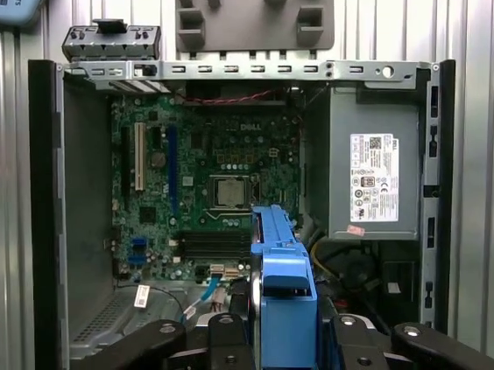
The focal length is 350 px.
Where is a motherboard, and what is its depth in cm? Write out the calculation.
Location: (194, 166)
Edge pixels: (113, 187), (299, 190)
Apparent span = sqrt((299 - 113)^2 + (190 - 187)^2) = 186 px
Real span: about 24.2 cm
Depth = focal length * real span / apparent span = 350 * 24.2 / 186 = 45.5 cm
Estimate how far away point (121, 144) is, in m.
0.441
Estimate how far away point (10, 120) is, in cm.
46.5
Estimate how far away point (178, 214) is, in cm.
45.0
